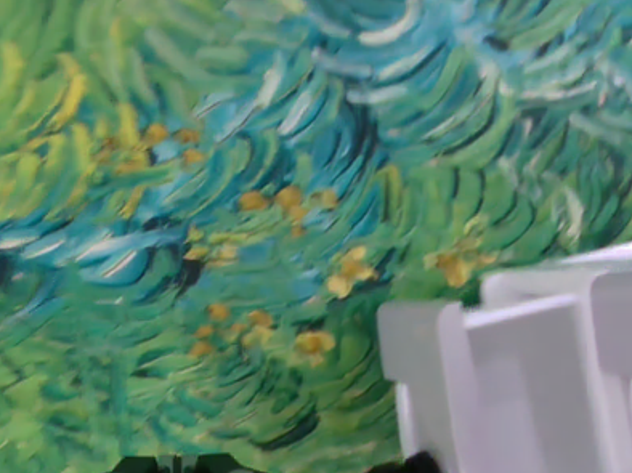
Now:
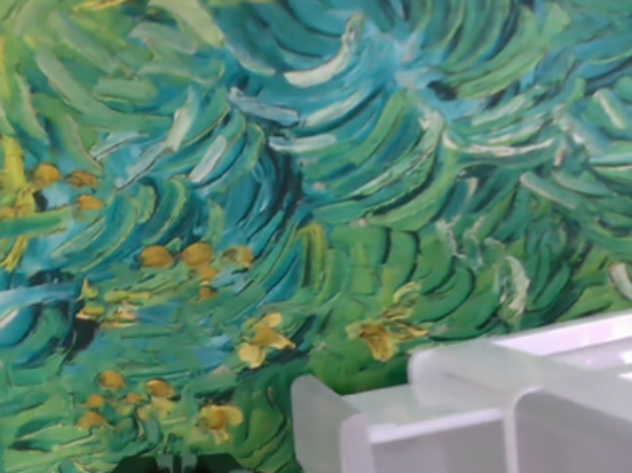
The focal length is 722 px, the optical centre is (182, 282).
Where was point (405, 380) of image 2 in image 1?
[479, 301]
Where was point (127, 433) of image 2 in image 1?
[233, 359]
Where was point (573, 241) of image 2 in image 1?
[620, 172]
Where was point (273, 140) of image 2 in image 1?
[351, 93]
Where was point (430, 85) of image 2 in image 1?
[485, 40]
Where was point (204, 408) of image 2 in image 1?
[300, 334]
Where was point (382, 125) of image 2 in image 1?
[446, 76]
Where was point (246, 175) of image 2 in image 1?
[328, 125]
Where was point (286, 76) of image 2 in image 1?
[360, 37]
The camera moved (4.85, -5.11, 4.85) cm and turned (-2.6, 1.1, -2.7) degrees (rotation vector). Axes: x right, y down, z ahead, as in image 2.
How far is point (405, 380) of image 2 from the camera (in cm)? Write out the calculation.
Same point in image 1: (479, 301)
Lens distortion: small
With the camera's turn undone = (479, 301) rotated by (2.6, -1.1, 2.7) degrees = (462, 282)
Parallax in y = 282 - 380 = -98 px
Pixels from centre = 282 - 282 = 0 px
Depth = (focal length * move down - pixels from centre * move ahead) / parallax = (722 * (-5.11) - 0 * 4.85) / (-98) = (-3689.42 - 0) / (-98) = -3689.42 / (-98) = 37.6 cm
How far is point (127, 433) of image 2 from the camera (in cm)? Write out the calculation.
Same point in image 1: (233, 359)
Lens distortion: small
With the camera's turn undone = (233, 359) rotated by (2.6, -1.1, 2.7) degrees = (216, 328)
Parallax in y = 328 - 433 = -105 px
Pixels from centre = 328 - 282 = 46 px
Depth = (focal length * move down - pixels from centre * move ahead) / parallax = (722 * (-5.11) - 46 * 4.85) / (-105) = (-3689.42 - 223.1) / (-105) = -3912.52 / (-105) = 37.3 cm
